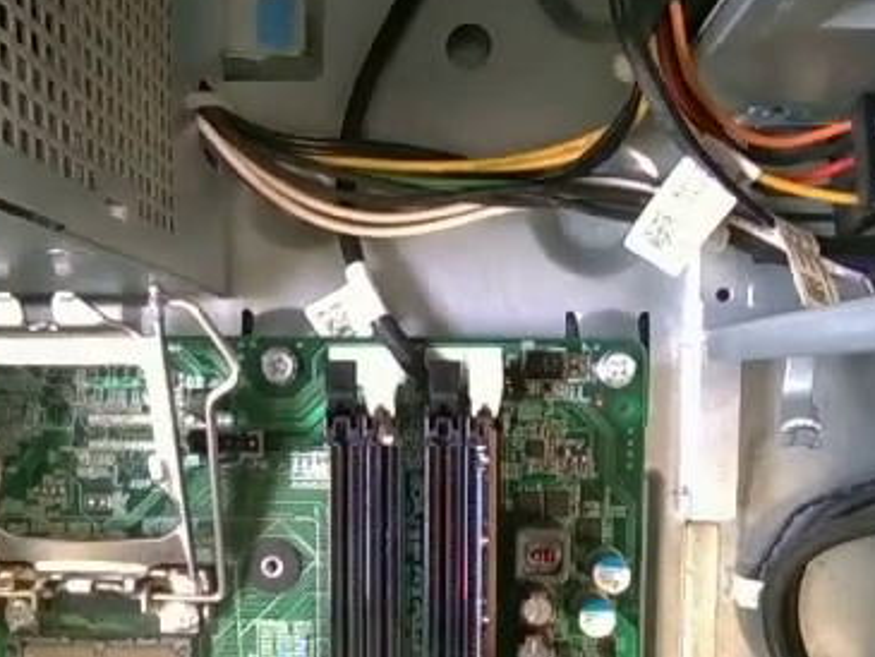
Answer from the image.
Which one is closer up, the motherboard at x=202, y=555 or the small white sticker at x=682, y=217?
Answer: the small white sticker
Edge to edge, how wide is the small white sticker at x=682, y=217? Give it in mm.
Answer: 13 mm
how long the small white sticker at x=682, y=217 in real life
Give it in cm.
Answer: 1.9 cm
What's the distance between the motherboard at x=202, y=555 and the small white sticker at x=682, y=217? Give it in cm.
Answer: 11.9 cm
